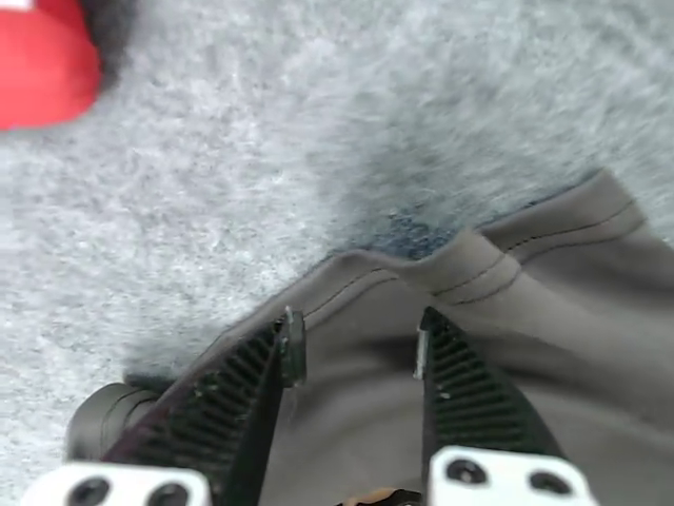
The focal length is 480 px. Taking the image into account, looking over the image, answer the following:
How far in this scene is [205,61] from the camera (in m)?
0.111

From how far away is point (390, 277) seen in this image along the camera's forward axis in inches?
5.67

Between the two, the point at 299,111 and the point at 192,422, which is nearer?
the point at 192,422

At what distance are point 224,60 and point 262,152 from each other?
0.078 feet

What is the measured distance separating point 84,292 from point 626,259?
6.44 inches

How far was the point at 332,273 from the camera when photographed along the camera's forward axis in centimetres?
14.6

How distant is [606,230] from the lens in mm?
134

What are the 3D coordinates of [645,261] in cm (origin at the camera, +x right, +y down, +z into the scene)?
(9.1, 0.4, 13.7)

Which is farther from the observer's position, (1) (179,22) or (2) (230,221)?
(2) (230,221)

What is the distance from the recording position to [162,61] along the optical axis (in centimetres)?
11.1

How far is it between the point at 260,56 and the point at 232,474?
8.7 centimetres

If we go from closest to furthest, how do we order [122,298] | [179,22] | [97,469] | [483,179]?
[97,469], [179,22], [483,179], [122,298]

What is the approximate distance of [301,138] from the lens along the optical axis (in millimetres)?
122

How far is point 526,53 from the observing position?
0.363 ft

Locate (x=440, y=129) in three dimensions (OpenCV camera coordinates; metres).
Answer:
(0.029, -0.030, 0.121)

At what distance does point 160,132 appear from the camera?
12.1 centimetres

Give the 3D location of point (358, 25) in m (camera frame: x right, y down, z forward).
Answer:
(0.007, -0.049, 0.107)

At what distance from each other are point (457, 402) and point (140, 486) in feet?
0.187

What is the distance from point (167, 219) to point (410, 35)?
81 millimetres

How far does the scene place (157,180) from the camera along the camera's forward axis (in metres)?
0.129

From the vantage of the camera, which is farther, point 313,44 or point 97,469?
point 313,44

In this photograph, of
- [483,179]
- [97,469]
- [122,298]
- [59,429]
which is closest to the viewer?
[97,469]

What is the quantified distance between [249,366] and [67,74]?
0.231 feet
